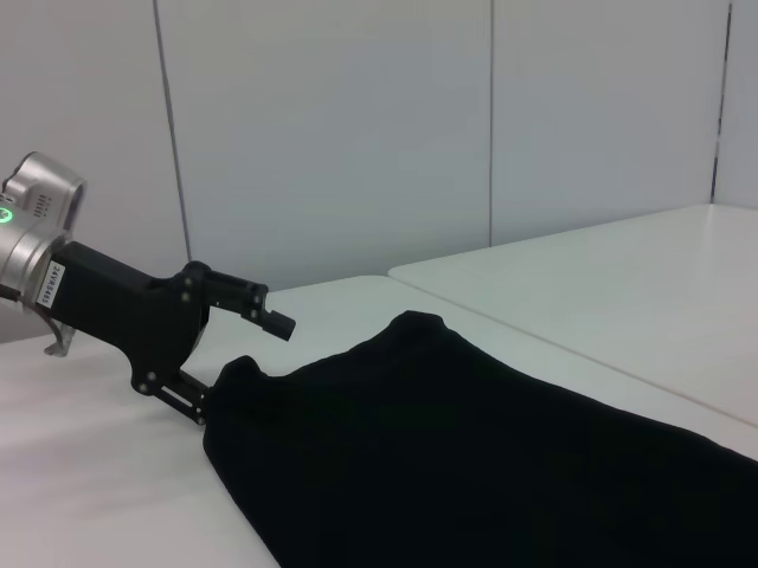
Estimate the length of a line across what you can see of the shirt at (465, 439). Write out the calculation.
True size ≈ 30.3 cm
Opposite edges: (204, 439), (708, 439)
Size in the image = 708 - 204 = 504 px
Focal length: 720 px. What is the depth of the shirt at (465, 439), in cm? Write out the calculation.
Distance from the camera = focal length · true size / size in the image = 720 · 30.3 / 504 = 43.3 cm
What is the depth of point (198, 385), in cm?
47.5
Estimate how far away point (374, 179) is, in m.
0.853
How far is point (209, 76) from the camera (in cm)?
74.5
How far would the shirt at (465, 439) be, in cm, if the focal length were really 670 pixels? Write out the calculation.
Distance from the camera = focal length · true size / size in the image = 670 · 30.3 / 504 = 40.3 cm
